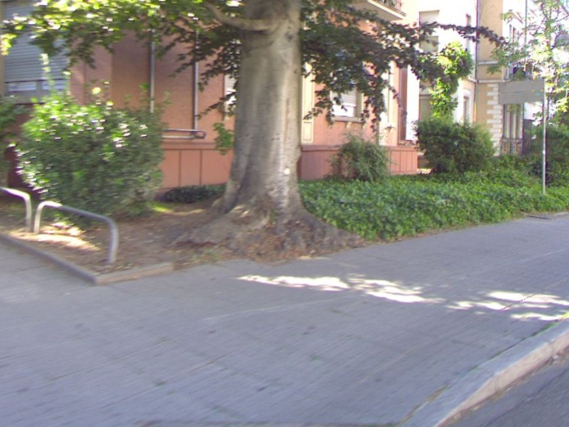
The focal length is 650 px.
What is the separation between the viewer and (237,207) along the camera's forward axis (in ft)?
28.4

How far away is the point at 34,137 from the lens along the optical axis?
25.6 feet

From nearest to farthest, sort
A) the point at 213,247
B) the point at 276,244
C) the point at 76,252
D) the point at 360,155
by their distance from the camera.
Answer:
the point at 76,252, the point at 213,247, the point at 276,244, the point at 360,155

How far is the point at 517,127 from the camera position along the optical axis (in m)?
34.8

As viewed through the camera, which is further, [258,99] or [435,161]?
[435,161]

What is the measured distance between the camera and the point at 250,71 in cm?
887

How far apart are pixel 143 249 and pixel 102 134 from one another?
1.51m

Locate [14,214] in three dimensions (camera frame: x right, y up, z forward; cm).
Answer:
(-399, -3, 941)

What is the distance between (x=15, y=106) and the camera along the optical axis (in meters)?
11.3

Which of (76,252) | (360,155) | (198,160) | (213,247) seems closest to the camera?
(76,252)

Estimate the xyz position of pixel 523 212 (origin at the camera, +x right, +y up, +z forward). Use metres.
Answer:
(4.99, 0.04, 14.23)

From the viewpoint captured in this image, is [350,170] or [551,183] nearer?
[350,170]

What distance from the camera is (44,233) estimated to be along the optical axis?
26.8ft

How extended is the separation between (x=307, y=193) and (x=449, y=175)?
26.6ft

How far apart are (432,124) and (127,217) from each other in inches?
421

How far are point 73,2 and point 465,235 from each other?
6.84 metres

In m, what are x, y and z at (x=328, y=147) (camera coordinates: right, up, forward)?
(1.11, 1.64, 16.74)

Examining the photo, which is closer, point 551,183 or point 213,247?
point 213,247

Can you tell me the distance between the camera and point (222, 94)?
36.1 feet

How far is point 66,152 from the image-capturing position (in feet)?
25.3

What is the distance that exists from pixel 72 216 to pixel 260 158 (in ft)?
8.63

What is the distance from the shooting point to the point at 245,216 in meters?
8.49

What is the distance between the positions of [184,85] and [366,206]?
178 inches
